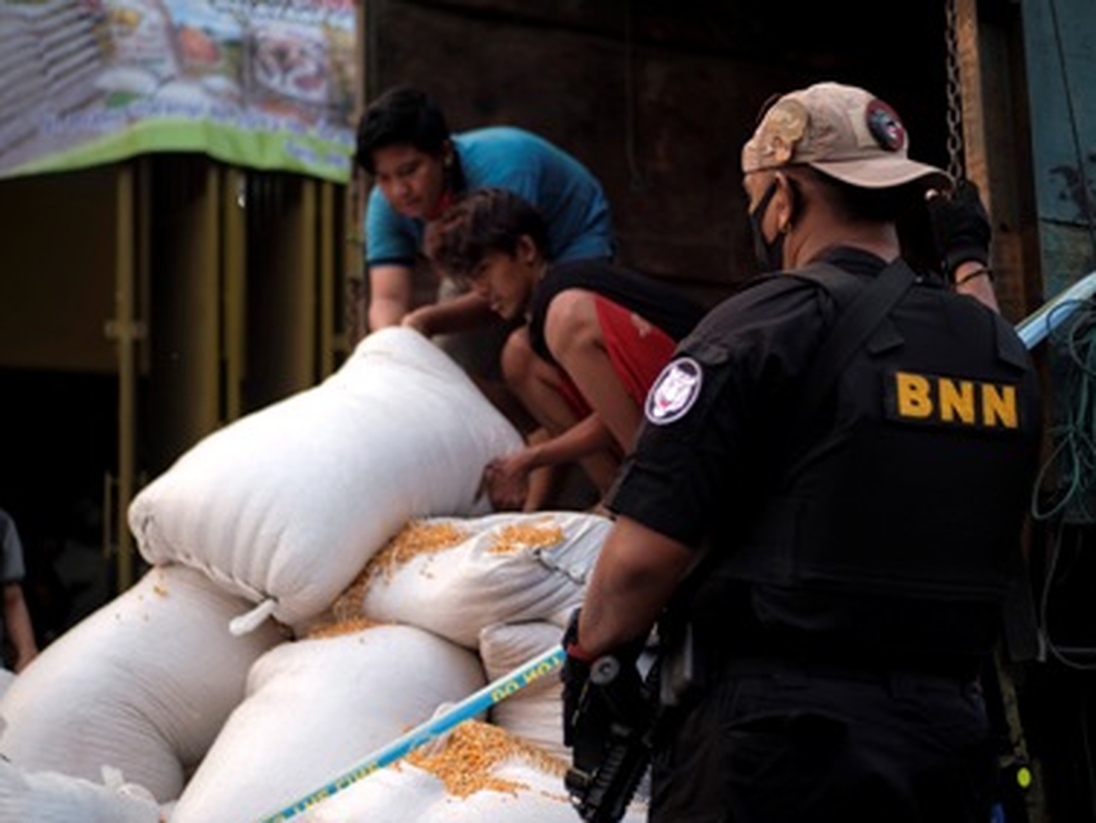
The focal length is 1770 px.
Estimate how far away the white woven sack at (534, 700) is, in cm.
354.1
